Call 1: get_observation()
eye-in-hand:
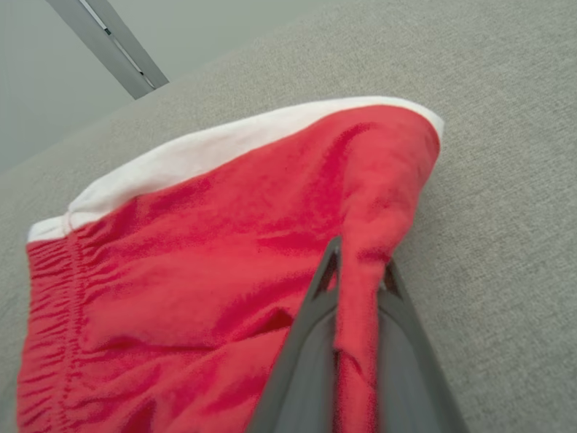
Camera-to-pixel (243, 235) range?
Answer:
124 millimetres
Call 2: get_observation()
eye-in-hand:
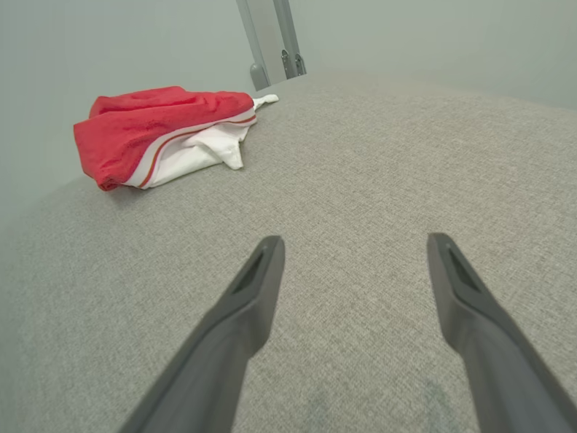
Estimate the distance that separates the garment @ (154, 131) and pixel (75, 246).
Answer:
115 millimetres
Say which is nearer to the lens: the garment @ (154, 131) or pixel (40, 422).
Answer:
Pixel (40, 422)
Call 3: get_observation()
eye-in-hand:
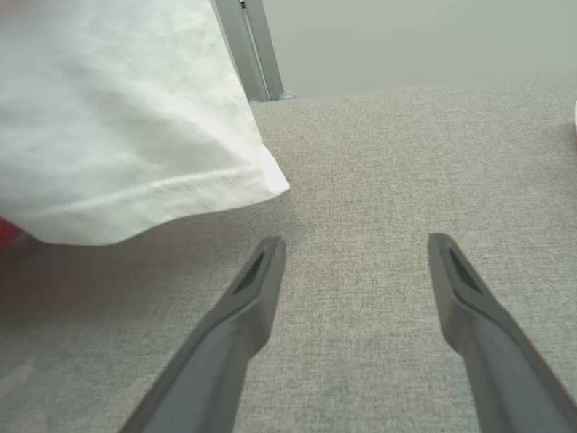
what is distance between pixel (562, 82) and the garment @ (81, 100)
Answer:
358 millimetres
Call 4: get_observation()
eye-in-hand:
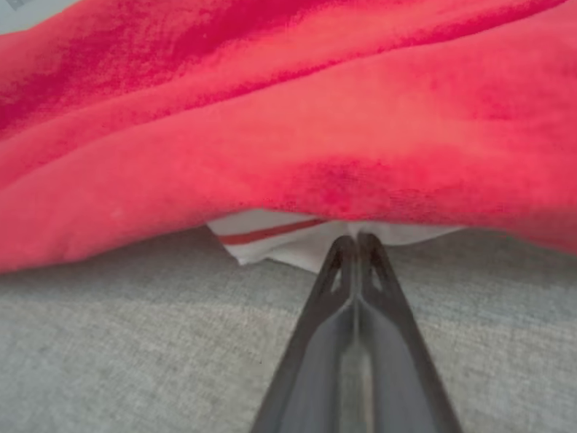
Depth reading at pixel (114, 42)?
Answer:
172 millimetres
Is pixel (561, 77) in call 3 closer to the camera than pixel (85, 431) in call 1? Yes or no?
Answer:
No
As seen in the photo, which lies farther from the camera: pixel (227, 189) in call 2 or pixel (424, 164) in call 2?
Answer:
Pixel (227, 189) in call 2
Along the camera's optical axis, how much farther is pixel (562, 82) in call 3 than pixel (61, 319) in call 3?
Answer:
91 millimetres
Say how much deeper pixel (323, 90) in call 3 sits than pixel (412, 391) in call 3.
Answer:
549 millimetres
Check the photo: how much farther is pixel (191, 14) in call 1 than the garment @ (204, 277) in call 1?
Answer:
522 millimetres
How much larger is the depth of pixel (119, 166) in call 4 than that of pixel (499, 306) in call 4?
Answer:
21 millimetres
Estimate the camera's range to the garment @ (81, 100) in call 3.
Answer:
127 millimetres
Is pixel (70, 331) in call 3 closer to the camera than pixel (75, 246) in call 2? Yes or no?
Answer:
Yes
